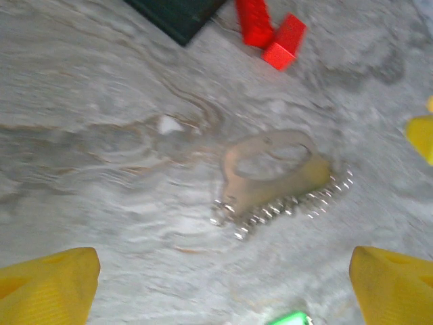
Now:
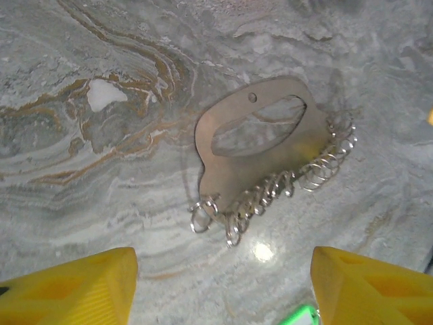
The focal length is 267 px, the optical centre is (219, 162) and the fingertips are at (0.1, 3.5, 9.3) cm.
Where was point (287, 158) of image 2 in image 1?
[291, 187]
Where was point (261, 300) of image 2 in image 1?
[260, 294]
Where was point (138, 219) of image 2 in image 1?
[177, 206]
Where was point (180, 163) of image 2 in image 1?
[210, 176]
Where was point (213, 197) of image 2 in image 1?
[230, 203]
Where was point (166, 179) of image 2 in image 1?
[199, 184]
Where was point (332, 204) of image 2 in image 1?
[329, 233]
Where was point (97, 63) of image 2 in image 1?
[167, 107]
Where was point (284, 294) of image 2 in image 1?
[280, 296]
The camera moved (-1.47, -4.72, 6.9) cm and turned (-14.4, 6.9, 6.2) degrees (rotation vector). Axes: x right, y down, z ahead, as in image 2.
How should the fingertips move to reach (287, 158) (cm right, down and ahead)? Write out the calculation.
Same point in image 1: (291, 187)
Lens distortion: small
Corrected for the turn = (291, 187) rotated by (14.4, -6.9, -6.2) degrees = (257, 114)
Parallax in y = 114 − 158 = -44 px
Pixels from centre = 114 − 162 = -48 px
Depth = (focal length × move down − pixels from centre × move ahead) / parallax = (267 × (-4.72) − (-48) × 6.9) / (-44) = (-1260.24 − (-331.2)) / (-44) = -929.04 / (-44) = 21.1 cm
Right of the camera = (x − centre x) × depth / focal length = (287 − 219) × 21.1 / 267 = 5.4 cm
Down from the camera = (y − centre y) × depth / focal length = (158 − 162) × 21.1 / 267 = -0.3 cm
Offset = (right, down, depth) − fingertips = (5.4, -0.3, 21.1) − (0.1, 3.5, 9.3) = (5.3, -3.8, 11.8) cm
Would closing now pinch that exact spot? no
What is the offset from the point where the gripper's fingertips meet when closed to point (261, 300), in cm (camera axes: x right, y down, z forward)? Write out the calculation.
Same point in image 1: (260, 294)
Lens distortion: small
Corrected for the turn = (260, 294) rotated by (14.4, -6.9, -6.2) degrees = (235, 214)
Parallax in y = 214 − 300 = -86 px
Pixels from centre = 214 − 162 = 52 px
Depth = (focal length × move down − pixels from centre × move ahead) / parallax = (267 × (-4.72) − 52 × 6.9) / (-86) = (-1260.24 − 358.8) / (-86) = -1619.04 / (-86) = 18.8 cm
Right of the camera = (x − centre x) × depth / focal length = (261 − 219) × 18.8 / 267 = 3.0 cm
Down from the camera = (y − centre y) × depth / focal length = (300 − 162) × 18.8 / 267 = 9.7 cm
Offset = (right, down, depth) − fingertips = (3.0, 9.7, 18.8) − (0.1, 3.5, 9.3) = (2.9, 6.2, 9.5) cm
Would closing now pinch that exact spot? no
